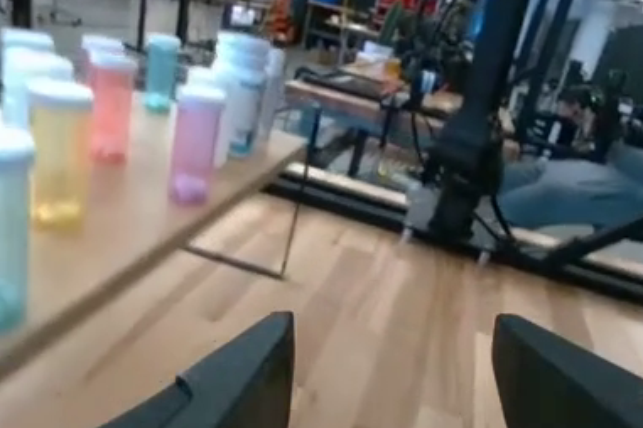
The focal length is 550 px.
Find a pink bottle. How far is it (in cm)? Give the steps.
Pixel: (203, 100)
Edge pixels: (189, 202), (203, 87)
Apparent size = sqrt((203 - 189)**2 + (202 - 87)**2) = 116 px
Real size ~ 6.3 cm
Distance = focal length * real size / apparent size = 550 * 6.3 / 116 = 29.9 cm
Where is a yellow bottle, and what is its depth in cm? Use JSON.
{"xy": [59, 98], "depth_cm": 22.2}
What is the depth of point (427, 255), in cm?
70.9
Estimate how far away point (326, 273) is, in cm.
59.3
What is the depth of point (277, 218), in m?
0.705
